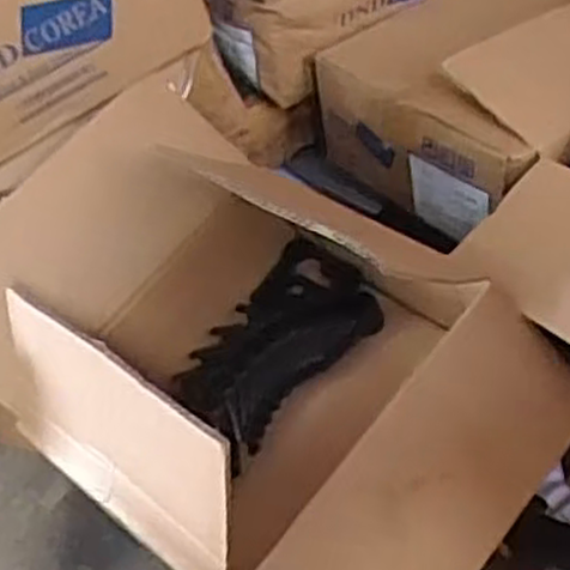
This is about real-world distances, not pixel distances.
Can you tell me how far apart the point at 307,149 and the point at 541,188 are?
0.406 m

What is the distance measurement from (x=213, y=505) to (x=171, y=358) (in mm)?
311

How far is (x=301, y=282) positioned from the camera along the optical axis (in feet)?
3.165

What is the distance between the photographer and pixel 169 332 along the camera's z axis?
0.927 meters

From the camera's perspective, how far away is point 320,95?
3.380 feet

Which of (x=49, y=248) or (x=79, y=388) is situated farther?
(x=49, y=248)

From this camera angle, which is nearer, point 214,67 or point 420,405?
point 420,405

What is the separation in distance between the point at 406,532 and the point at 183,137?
40.6cm

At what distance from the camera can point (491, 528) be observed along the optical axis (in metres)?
0.709

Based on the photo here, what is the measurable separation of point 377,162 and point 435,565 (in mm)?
455

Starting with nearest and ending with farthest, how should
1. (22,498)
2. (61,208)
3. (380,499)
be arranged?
(380,499) < (61,208) < (22,498)

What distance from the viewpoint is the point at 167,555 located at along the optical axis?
0.711m

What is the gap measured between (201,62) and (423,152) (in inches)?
9.66

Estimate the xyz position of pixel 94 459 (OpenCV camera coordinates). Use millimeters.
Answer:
(-145, 134, 758)

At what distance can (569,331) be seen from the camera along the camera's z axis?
69.9 cm

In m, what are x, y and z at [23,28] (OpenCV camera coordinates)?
(-0.218, -0.218, 0.817)

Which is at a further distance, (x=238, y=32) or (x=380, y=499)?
(x=238, y=32)

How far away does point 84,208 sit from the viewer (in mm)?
858

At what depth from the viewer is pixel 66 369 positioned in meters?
0.744

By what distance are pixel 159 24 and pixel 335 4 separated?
0.215 metres

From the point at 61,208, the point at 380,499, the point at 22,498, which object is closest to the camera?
the point at 380,499

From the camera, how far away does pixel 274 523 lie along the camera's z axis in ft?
2.752

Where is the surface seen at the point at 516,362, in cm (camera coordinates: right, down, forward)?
(18.1, 6.0, 72.2)
